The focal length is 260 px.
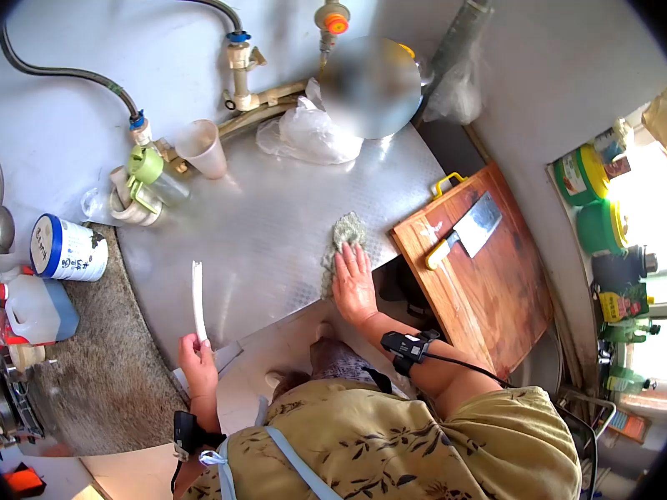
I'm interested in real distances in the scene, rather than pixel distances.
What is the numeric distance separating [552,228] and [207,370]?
2.929 feet

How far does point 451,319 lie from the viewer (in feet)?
1.735

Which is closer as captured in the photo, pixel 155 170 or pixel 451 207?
pixel 155 170

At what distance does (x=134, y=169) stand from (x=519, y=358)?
41.04 inches

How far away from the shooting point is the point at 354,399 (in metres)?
0.261

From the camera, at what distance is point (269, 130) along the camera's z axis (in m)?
0.521

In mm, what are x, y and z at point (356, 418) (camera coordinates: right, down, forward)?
(25, 172, 221)

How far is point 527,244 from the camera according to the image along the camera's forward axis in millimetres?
593

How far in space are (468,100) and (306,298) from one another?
586mm

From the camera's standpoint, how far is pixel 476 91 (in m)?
0.449

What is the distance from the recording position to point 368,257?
0.523m

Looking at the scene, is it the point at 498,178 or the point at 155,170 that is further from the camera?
the point at 498,178

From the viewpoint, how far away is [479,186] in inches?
22.26

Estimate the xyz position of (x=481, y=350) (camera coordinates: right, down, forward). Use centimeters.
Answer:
(37.8, 25.4, 53.9)

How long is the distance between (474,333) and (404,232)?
0.313 metres

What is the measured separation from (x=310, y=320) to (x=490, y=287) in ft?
2.894

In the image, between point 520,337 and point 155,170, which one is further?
point 520,337

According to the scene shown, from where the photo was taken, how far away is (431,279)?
524 mm

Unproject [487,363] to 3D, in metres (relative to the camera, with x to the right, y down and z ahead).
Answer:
(0.411, 0.300, 0.543)

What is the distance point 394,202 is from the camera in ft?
1.832

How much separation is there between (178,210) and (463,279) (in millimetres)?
686
